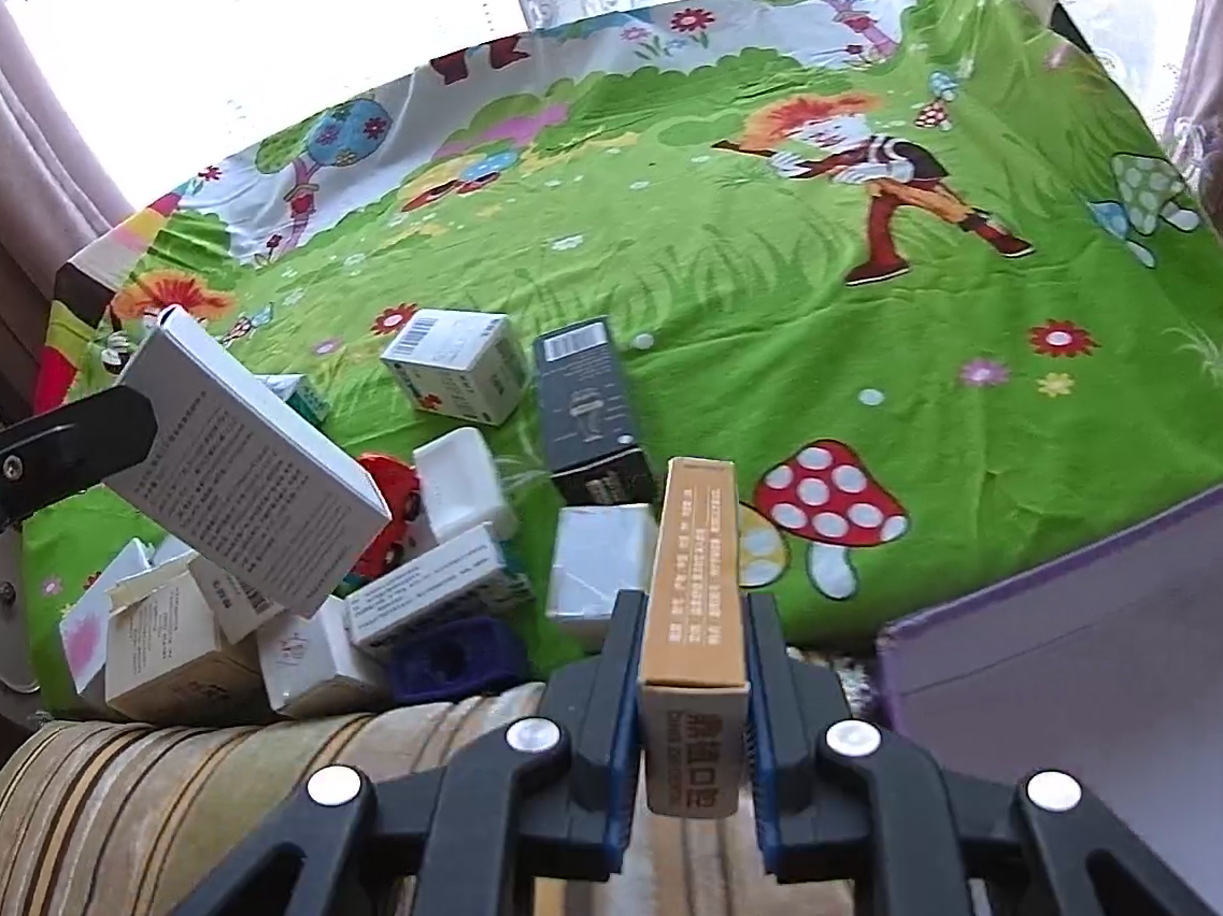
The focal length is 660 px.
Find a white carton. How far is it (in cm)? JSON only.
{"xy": [457, 361], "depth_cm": 29.8}
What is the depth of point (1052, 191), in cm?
34.0
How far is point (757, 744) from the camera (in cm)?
8.1
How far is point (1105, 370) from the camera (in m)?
0.273
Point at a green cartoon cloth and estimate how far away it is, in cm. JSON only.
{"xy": [893, 260], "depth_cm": 34.8}
